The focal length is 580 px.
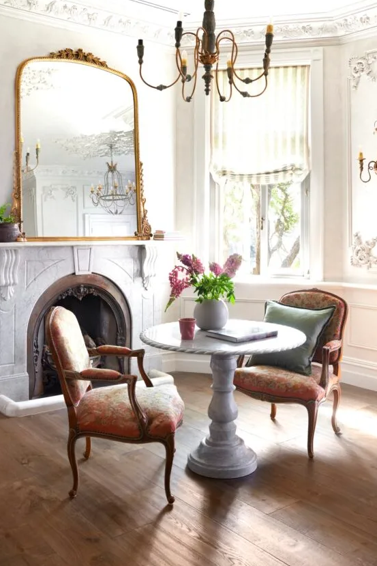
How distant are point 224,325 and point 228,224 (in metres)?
2.19

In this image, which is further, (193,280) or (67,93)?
(67,93)

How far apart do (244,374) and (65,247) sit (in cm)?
189

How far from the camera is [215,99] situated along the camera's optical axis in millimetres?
5267

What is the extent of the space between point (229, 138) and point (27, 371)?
8.79 feet

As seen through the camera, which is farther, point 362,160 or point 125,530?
point 362,160

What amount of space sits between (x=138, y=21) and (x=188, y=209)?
1679mm

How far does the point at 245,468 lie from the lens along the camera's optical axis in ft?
10.4

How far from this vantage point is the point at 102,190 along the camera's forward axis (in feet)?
15.7

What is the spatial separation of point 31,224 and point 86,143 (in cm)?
81

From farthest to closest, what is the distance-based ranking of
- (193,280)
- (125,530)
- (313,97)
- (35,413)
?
(313,97)
(35,413)
(193,280)
(125,530)

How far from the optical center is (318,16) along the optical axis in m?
4.82

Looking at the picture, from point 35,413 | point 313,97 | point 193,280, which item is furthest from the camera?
point 313,97

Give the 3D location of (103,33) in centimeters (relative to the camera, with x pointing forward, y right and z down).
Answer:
(480, -71, -210)

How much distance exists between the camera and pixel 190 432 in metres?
3.79

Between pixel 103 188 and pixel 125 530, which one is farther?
pixel 103 188

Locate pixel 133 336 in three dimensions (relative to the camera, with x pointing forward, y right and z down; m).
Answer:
(5.05, -0.48, 0.47)

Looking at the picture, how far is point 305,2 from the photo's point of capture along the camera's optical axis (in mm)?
4566

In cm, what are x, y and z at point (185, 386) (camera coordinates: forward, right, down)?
(489, -3, 87)

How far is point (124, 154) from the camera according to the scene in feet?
16.1

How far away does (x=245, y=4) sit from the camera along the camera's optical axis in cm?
460

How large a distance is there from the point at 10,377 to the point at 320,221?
9.46 ft

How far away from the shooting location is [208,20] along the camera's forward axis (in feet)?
9.67
